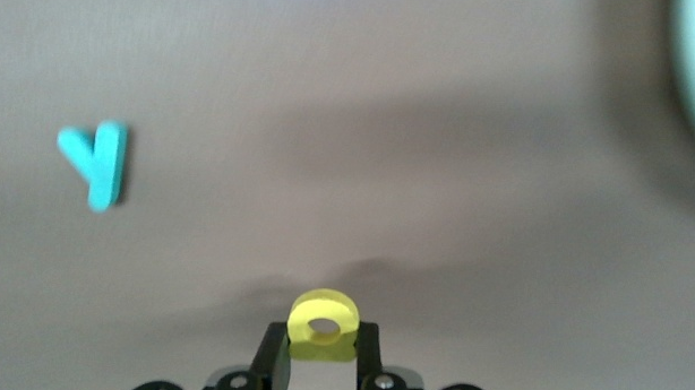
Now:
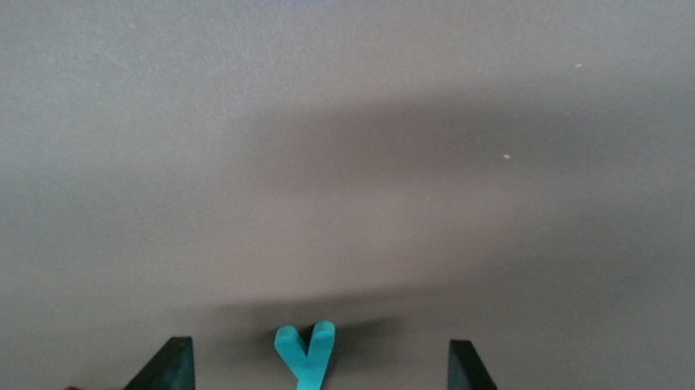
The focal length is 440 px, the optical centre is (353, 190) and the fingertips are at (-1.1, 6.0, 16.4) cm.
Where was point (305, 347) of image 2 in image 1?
[91, 144]
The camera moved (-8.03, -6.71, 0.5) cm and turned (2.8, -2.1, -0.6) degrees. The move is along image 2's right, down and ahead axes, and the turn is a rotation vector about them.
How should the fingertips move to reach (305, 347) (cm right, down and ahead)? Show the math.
Same point in image 1: (91, 144)
Lens distortion: small
Corrected for the turn = (91, 144) rotated by (-2.8, 2.1, 0.6) degrees = (114, 164)
Parallax in x = 114 − 305 = -191 px
Pixels from centre = 114 − 353 = -239 px
Depth = (focal length × move right − pixels from centre × move ahead) ÷ parallax = (440 × (-8.03) − (-239) × 0.5) ÷ (-191) = (-3533.2 − (-119.5)) ÷ (-191) = -3413.7 ÷ (-191) = 17.9 cm
Right of the camera = (x − centre x) × depth ÷ focal length = (305 − 353) × 17.9 ÷ 440 = -2.0 cm
Down from the camera = (y − centre y) × depth ÷ focal length = (347 − 190) × 17.9 ÷ 440 = 6.4 cm
From the fingertips = (right, down, depth) − fingertips = (-2.0, 6.4, 17.9) − (-1.1, 6.0, 16.4) = (-0.9, 0.4, 1.5) cm
Between the fingers? maybe
